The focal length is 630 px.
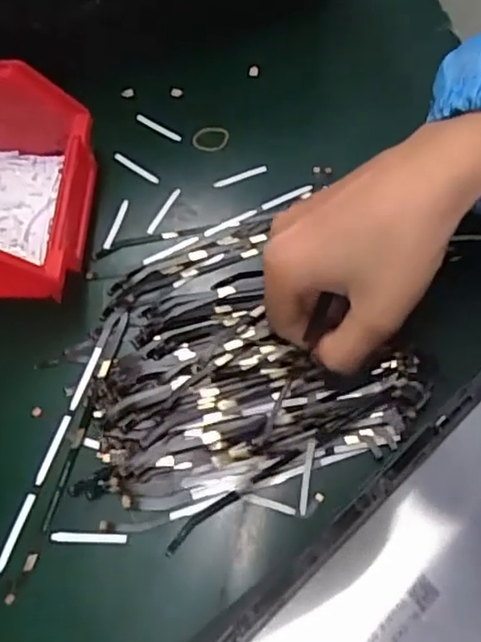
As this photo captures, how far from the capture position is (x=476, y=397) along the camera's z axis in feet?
0.696

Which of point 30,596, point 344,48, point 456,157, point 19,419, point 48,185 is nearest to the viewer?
point 456,157

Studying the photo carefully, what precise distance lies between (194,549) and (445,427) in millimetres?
137

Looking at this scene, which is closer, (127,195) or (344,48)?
(127,195)

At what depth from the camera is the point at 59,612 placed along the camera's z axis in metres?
0.291

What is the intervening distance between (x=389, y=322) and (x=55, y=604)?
0.184 meters

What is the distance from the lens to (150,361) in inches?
12.77

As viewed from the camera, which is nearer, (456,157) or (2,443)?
(456,157)

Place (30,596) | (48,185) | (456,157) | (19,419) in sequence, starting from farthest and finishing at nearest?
(48,185) > (19,419) > (30,596) > (456,157)

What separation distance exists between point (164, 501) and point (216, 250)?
13.0 centimetres

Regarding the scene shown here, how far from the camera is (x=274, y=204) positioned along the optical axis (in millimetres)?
356

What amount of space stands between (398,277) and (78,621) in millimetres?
196

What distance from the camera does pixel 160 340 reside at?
330mm

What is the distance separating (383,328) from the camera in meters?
0.267

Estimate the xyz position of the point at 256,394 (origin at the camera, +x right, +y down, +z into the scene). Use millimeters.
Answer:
(10, 34, 312)

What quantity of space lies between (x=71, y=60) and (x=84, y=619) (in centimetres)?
29.1

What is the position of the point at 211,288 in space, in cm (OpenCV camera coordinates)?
(-1.4, -1.9, 34.1)

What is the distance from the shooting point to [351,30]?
16.46 inches

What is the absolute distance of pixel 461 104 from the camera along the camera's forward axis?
0.886ft

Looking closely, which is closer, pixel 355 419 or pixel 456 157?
pixel 456 157

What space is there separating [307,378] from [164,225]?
12.0cm

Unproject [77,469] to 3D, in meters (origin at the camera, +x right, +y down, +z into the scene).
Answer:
(-0.072, 0.066, 0.311)

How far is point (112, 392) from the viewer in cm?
32.1
